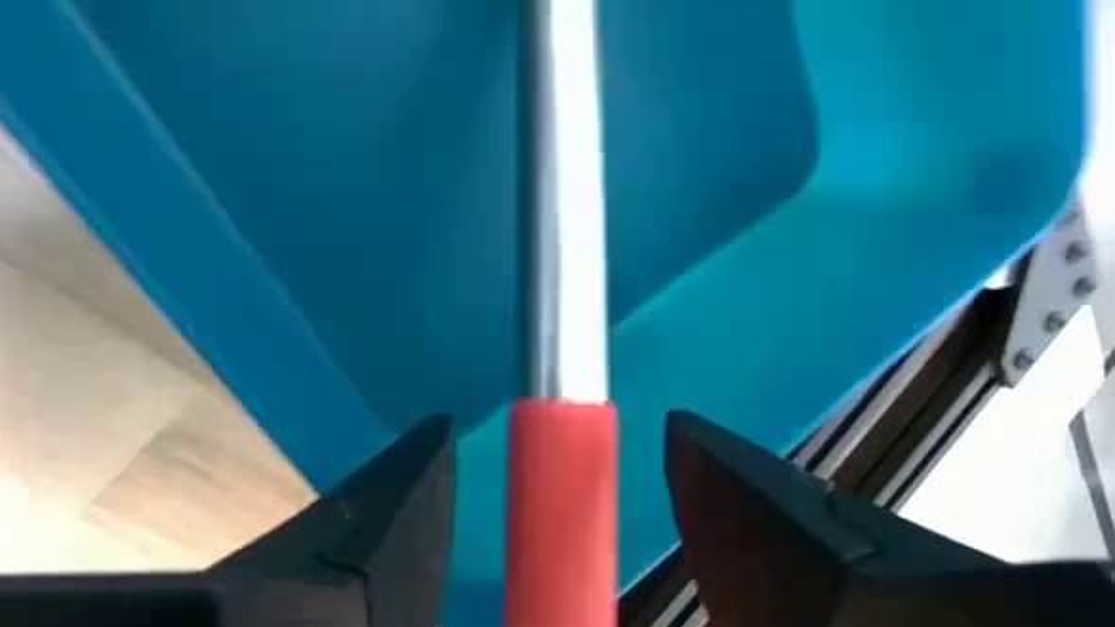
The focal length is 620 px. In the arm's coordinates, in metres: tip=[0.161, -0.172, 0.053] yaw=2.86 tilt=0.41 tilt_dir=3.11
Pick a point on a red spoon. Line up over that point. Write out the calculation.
Red spoon: at (557, 343)
Spot straight below the gripper: (572, 445)
Offset right in the image ≈ -0.006 m
Offset up in the image ≈ 0.019 m
Image right, in the arm's axes = (cos(yaw), sin(yaw)) = (cos(2.86), sin(2.86)) = (-0.961, 0.278)
Image up, in the arm's axes = (-sin(yaw), cos(yaw)) = (-0.278, -0.961)
Move = offset right × image right + offset up × image up = -0.006 × (-0.961, 0.278) + 0.019 × (-0.278, -0.961) = (0.000, -0.020) m
Target = tip + move = (0.161, -0.172) + (0.000, -0.020) = (0.161, -0.192) m
Distance to move = √(0.000² + (-0.020)²) = 0.02000 m
Lined up already (within 0.02 m)? 0.02000 ≥ 0.02, so no
